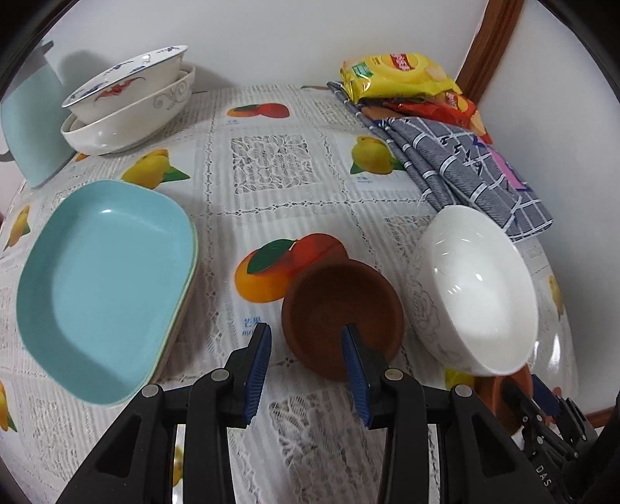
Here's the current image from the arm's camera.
Depth ordering question: the deep glossy white porcelain bowl at (473, 291) in front of pixel (236, 394) relative to the camera? True or false? Answer: false
Say which is nearer to the lens: pixel (201, 110) or pixel (286, 365). Answer: pixel (286, 365)
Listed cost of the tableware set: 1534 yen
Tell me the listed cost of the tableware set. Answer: The listed cost of the tableware set is 1534 yen.
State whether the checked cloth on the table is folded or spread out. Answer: Folded
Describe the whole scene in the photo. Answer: A table covered with a fruit-patterned cloth holds a light blue tray, a small brown dish, and several white bowls. Snack packets rest on a dark checked cloth near the back, and a light blue pitcher stands at the left. Black gripper fingers reach in from the bottom of the view.
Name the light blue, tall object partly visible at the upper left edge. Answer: A pitcher or jug
How far would I have to move to get from the deep glossy white porcelain bowl at (473, 291) to pixel (324, 311) in a straight line, in inches? Answer: 5.3
